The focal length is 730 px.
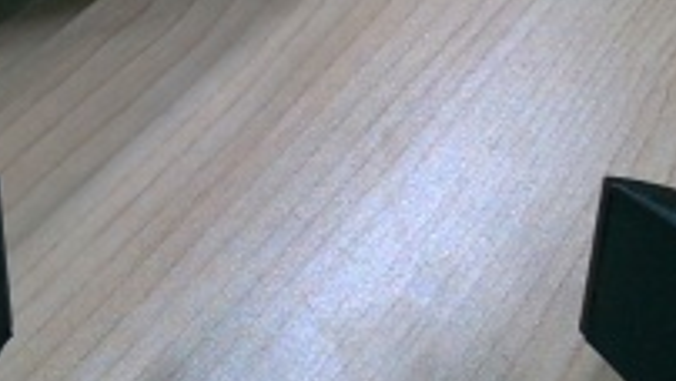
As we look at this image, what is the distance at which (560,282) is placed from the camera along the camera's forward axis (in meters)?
0.132

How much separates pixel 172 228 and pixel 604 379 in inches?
3.15

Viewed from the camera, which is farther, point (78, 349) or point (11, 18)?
point (11, 18)

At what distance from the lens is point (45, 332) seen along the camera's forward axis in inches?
5.15

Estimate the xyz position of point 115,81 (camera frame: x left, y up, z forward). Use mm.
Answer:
(52, 26, 165)

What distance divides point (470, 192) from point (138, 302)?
0.066 metres

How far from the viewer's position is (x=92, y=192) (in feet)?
0.485

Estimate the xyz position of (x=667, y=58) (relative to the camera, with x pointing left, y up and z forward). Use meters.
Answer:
(-0.065, 0.027, 0.156)

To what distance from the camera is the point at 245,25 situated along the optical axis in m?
0.171

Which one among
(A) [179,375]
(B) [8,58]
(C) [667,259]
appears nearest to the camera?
(C) [667,259]

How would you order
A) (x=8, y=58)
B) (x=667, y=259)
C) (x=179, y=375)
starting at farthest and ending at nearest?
(x=8, y=58) > (x=179, y=375) > (x=667, y=259)

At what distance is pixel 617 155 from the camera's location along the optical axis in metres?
0.145

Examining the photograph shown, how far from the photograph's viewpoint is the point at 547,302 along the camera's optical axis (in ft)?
0.426

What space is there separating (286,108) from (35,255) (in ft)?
0.199

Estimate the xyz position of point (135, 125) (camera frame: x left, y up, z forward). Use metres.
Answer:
(0.045, 0.014, 0.157)

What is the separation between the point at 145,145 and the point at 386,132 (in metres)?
0.051

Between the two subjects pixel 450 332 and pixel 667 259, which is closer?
pixel 667 259

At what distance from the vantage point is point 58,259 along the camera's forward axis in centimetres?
13.9

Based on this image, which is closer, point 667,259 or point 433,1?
point 667,259

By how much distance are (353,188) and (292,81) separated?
0.031m

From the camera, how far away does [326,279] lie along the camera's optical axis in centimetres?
13.4

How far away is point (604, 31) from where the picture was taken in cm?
16.1

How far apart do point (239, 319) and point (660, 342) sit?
0.070m
